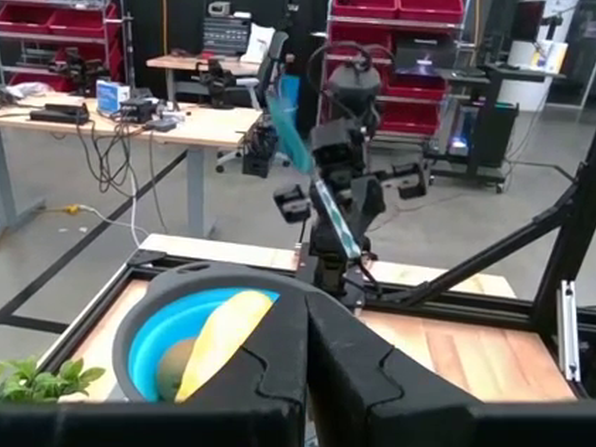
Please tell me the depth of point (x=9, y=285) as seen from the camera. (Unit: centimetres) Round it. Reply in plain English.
Point (x=9, y=285) appears at a camera distance of 224 centimetres.
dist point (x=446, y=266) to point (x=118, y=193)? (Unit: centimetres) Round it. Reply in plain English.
In the real scene, point (x=446, y=266) and point (x=118, y=193) are separated by 238 centimetres, point to point.
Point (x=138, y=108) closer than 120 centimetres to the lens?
no
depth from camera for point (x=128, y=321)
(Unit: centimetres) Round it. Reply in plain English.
Point (x=128, y=321) is at a depth of 37 centimetres.
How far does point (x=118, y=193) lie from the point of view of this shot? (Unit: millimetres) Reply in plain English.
Point (x=118, y=193) lies at roughly 3392 millimetres from the camera.
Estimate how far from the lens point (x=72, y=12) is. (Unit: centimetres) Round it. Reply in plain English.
Seen from the camera, point (x=72, y=12) lies at a depth of 466 centimetres.
